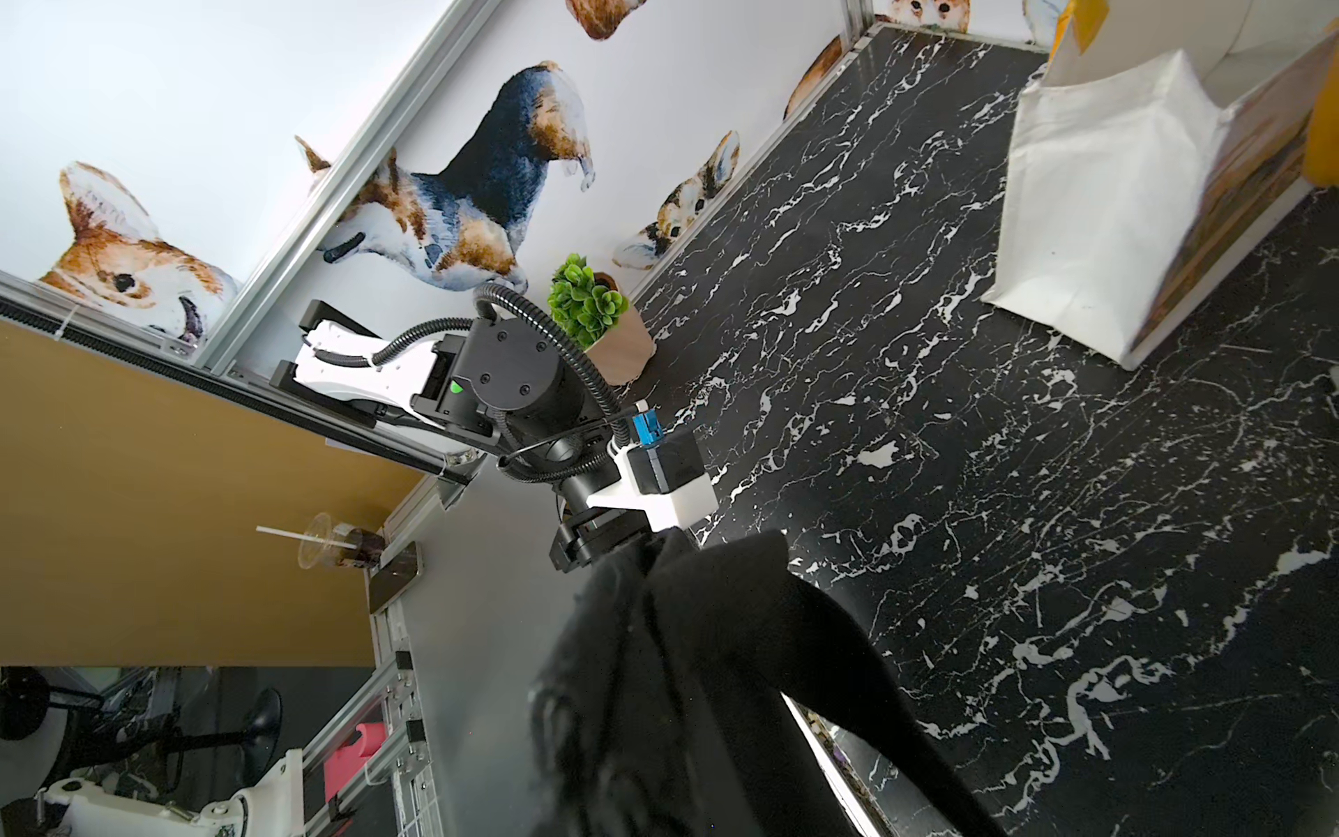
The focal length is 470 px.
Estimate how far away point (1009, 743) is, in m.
0.387
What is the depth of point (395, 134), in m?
0.557
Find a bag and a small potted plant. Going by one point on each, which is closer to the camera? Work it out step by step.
Bag: pixel (1164, 114), depth ≈ 29.2 cm
Small potted plant: pixel (593, 312), depth ≈ 63.7 cm
Compare the depths: 29.2 < 63.7
Closer to the camera: bag
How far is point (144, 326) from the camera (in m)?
0.567
